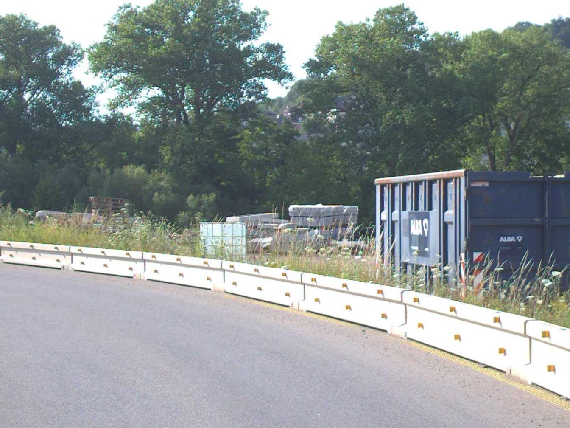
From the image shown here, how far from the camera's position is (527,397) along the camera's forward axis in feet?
36.8

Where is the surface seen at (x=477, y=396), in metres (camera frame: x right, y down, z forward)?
(1.50, 1.41, 11.30)

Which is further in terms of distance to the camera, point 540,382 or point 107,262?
point 107,262

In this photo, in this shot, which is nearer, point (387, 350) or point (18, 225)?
point (387, 350)

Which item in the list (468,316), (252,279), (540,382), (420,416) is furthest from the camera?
(252,279)

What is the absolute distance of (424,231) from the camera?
2494 centimetres

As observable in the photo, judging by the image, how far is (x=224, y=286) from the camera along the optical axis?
79.3ft

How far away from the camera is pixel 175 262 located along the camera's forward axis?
26583mm

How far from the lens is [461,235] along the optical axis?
22789 millimetres

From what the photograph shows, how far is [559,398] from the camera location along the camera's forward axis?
11.2m

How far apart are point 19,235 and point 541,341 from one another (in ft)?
82.0

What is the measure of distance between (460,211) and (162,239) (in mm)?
8274

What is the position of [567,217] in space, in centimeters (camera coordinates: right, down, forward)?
(422, 5, 2163)

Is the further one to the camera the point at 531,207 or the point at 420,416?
the point at 531,207

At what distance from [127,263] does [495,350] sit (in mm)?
16382

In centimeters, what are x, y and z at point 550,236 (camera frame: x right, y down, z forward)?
(398, 33, 2170)

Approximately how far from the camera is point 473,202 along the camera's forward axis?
862 inches

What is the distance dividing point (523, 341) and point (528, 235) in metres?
9.21

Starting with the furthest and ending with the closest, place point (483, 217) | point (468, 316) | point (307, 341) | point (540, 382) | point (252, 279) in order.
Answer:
point (252, 279) > point (483, 217) > point (307, 341) > point (468, 316) > point (540, 382)

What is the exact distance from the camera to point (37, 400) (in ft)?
37.1

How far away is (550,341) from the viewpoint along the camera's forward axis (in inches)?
462

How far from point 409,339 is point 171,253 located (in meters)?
11.4

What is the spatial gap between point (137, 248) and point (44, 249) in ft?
15.6
